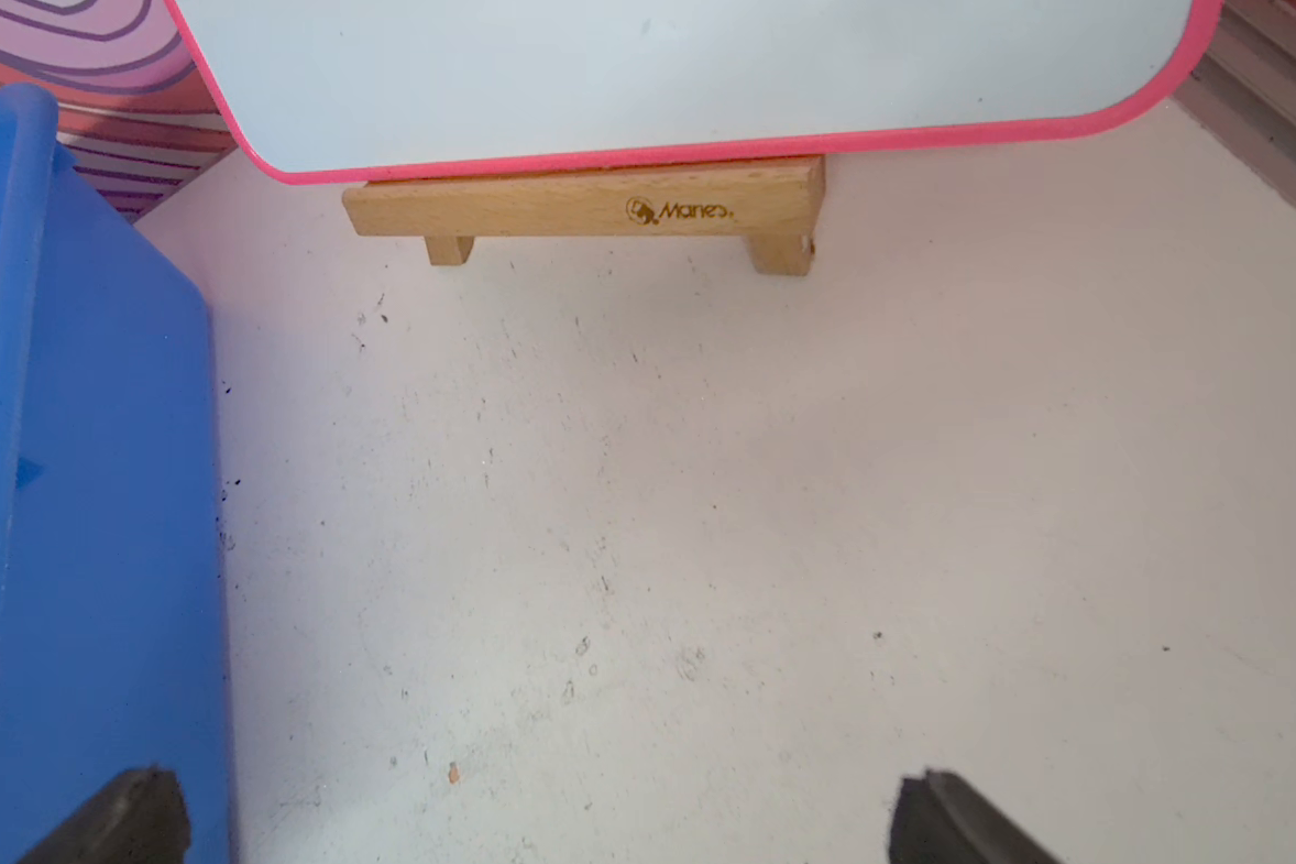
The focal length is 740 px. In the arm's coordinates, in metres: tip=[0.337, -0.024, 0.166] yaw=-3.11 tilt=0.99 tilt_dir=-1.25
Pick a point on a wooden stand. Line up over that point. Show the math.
Wooden stand: at (758, 200)
Spot straight below the gripper: (761, 809)
Offset right in the image ≈ 0.028 m
Offset up in the image ≈ 0.161 m
Image right, in the arm's axes = (cos(yaw), sin(yaw)) = (cos(-3.11), sin(-3.11)) = (-1.000, -0.032)
Image up, in the arm's axes = (-sin(yaw), cos(yaw)) = (0.032, -1.000)
Move = offset right × image right + offset up × image up = 0.028 × (-1.000, -0.032) + 0.161 × (0.032, -1.000) = (-0.023, -0.162) m
New position = tip + move = (0.337, -0.024) + (-0.023, -0.162) = (0.314, -0.186) m
Distance to move = √((-0.023)² + (-0.162)²) = 0.164 m
Lined up to begin with (within 0.02 m)? 0.164 ≥ 0.02, so no
